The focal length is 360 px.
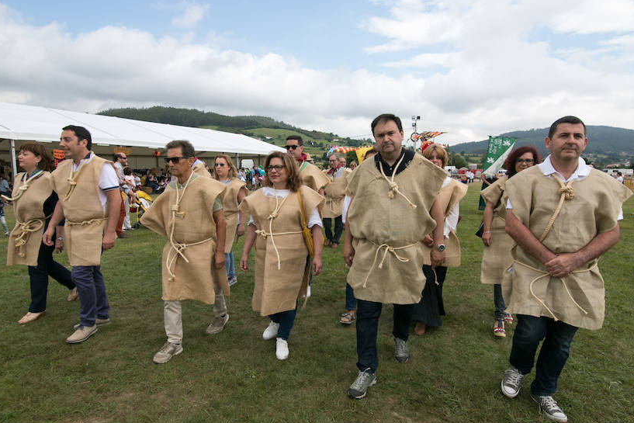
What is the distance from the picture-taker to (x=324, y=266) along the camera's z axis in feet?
21.2

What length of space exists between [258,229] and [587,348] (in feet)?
11.3

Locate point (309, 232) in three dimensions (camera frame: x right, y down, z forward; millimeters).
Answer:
(-77, 203, 3432)

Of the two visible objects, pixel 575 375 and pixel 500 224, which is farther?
pixel 500 224

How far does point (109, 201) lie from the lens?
365 centimetres

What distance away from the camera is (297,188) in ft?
11.3

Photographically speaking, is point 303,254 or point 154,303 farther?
point 154,303

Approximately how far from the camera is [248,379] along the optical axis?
120 inches

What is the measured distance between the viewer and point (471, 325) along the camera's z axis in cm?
416

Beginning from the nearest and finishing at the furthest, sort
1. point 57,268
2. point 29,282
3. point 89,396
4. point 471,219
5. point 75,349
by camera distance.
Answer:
point 89,396
point 75,349
point 57,268
point 29,282
point 471,219

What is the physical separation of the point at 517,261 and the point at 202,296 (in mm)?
2743

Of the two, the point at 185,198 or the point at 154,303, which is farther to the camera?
the point at 154,303

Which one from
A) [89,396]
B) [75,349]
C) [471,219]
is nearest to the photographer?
[89,396]

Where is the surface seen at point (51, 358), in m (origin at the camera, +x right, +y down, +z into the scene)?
(-2.51, 1.39, 3.30)

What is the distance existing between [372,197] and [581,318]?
165 centimetres

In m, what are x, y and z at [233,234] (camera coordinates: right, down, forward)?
(-1.26, 0.34, 5.34)

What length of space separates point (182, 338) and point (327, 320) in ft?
5.37

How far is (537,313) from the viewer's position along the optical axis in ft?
8.35

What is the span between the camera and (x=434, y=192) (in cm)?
281

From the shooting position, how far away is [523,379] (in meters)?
3.12

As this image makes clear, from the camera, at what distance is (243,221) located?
185 inches

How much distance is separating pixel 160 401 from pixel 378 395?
1714mm

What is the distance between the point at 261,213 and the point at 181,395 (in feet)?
5.41
